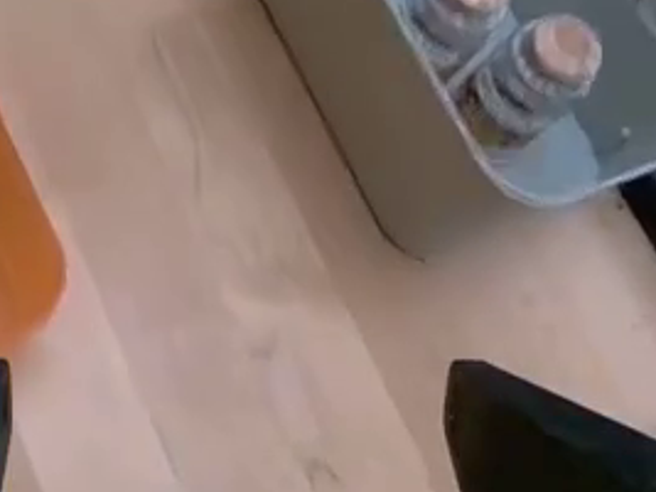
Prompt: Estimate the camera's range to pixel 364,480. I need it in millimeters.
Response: about 314mm

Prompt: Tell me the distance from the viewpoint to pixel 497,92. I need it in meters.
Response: about 0.357m

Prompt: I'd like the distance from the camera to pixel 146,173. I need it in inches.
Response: about 12.7in

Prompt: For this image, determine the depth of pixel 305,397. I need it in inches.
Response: about 12.5in

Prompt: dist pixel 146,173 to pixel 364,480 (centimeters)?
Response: about 14.9cm

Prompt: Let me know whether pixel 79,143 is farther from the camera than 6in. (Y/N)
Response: Y

